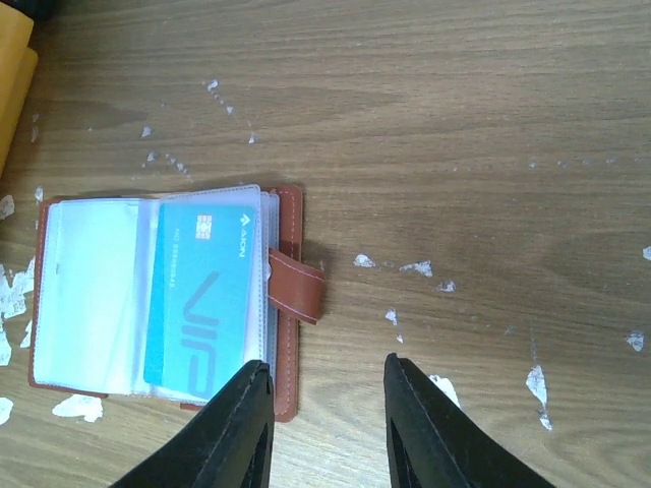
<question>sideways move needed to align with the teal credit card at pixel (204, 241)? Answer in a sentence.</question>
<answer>The side-to-side move that centers the gripper on the teal credit card is 5.5cm left.</answer>
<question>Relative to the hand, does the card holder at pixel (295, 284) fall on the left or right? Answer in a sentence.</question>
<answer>In the photo, the card holder at pixel (295, 284) is found to the left of the gripper.</answer>
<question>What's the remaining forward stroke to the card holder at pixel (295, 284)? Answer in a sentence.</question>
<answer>The gripper's remaining advance to be level with the card holder at pixel (295, 284) is 6.9cm.</answer>
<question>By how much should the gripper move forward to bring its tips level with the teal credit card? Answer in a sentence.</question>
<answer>Along the tool axis, the teal credit card sits beyond the tool tip by 8.8cm.</answer>
